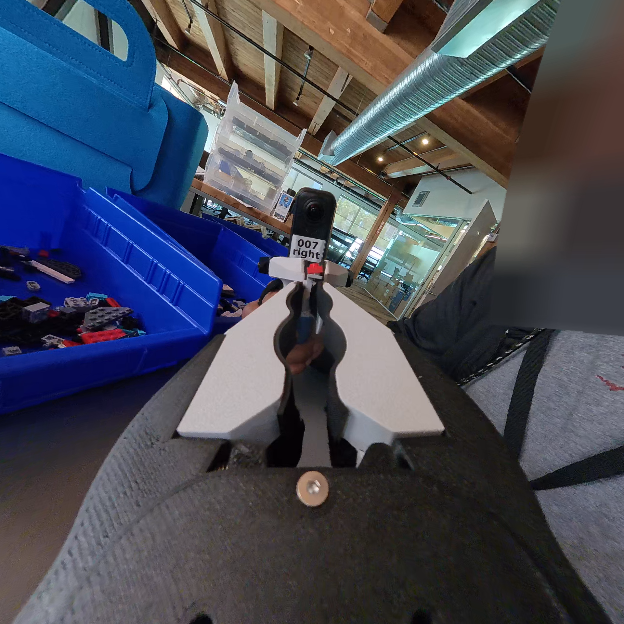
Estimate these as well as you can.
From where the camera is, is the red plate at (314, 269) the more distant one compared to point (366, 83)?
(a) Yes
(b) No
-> (b)
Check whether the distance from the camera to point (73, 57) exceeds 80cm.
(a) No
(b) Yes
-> (a)
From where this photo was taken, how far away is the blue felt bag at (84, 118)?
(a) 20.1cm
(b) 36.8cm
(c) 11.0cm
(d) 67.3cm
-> (b)
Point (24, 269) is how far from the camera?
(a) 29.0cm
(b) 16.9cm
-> (a)
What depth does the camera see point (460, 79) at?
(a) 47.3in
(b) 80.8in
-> (b)
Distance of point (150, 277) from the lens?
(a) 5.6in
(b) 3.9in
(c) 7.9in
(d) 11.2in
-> (d)
